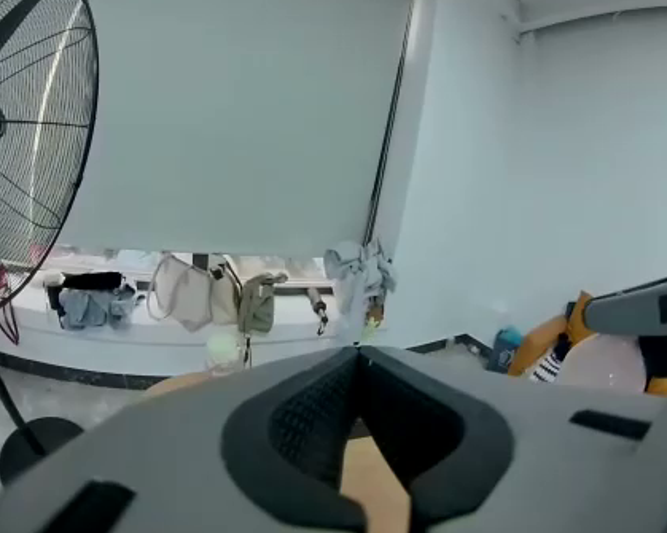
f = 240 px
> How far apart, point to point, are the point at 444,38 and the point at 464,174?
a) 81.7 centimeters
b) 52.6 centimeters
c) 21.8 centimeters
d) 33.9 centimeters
a) 81.7 centimeters
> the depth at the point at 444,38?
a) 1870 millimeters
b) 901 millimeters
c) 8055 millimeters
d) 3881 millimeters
b) 901 millimeters
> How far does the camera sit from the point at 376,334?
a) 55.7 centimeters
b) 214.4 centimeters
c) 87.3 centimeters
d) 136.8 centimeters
d) 136.8 centimeters
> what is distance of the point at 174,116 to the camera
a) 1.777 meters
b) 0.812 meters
b) 0.812 meters
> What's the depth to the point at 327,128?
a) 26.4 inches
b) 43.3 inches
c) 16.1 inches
b) 43.3 inches
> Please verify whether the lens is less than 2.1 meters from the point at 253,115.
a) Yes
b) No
a) Yes
